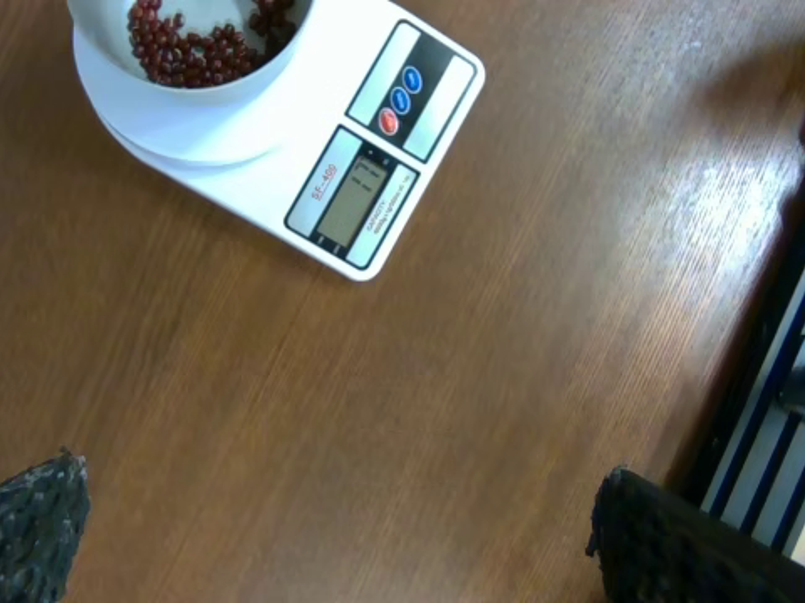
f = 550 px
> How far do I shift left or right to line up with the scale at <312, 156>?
Estimate: 2.1 centimeters to the left.
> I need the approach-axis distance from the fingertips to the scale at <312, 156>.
Around 24.7 centimeters to go.
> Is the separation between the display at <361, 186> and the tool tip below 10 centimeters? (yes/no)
No
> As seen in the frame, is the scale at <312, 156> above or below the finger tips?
The scale at <312, 156> appears above the finger tips in the frame.
